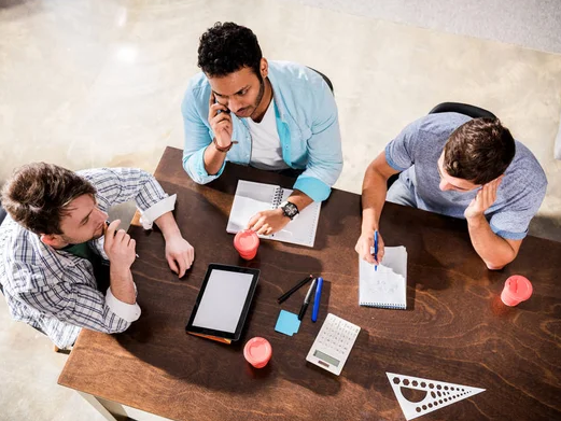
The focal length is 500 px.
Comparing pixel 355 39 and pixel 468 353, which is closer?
pixel 468 353

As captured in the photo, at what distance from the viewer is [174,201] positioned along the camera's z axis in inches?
71.8

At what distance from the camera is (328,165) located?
192cm

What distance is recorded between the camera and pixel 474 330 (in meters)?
1.59

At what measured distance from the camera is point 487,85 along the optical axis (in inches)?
128

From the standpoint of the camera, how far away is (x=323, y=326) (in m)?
1.59

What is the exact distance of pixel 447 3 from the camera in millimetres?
3633

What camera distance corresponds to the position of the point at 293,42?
3.48 meters

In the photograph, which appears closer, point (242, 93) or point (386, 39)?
point (242, 93)

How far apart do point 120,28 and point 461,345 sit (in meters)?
3.16

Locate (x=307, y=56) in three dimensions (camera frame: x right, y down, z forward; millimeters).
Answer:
(185, -1061, 3414)

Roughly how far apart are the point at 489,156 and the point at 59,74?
294cm

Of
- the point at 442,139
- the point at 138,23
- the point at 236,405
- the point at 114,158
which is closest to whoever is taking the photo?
the point at 236,405

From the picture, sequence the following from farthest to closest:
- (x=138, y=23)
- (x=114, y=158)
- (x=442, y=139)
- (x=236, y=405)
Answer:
(x=138, y=23) → (x=114, y=158) → (x=442, y=139) → (x=236, y=405)

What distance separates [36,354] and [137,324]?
1207mm

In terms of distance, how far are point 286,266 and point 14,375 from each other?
163 centimetres

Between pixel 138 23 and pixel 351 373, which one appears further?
pixel 138 23

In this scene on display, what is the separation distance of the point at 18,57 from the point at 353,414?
332 centimetres

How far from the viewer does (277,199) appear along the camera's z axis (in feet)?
6.04

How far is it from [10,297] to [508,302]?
5.23ft

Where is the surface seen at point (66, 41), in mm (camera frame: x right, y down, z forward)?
(-1527, -1204, 3520)

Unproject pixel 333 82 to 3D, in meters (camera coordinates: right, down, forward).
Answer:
(0.35, -0.85, 3.28)

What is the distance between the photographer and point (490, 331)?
159 centimetres
